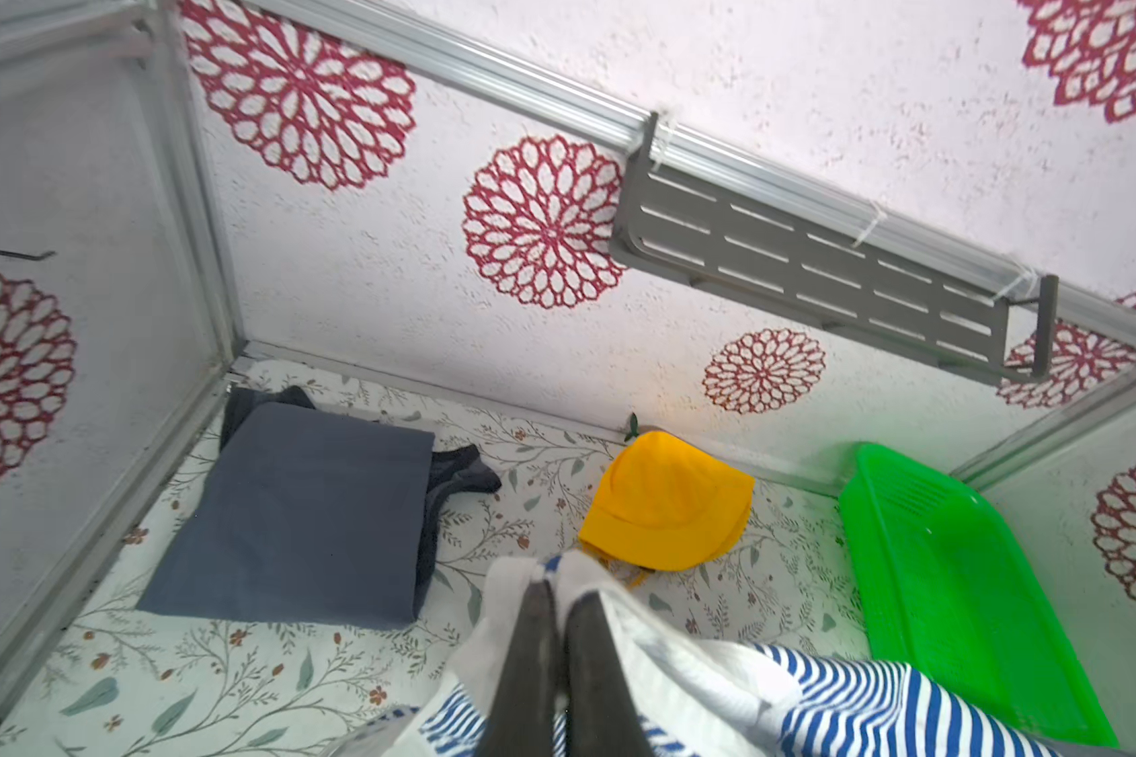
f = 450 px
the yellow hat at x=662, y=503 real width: 0.20 metres
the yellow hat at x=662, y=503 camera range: 0.62 metres
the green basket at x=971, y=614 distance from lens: 0.69 metres
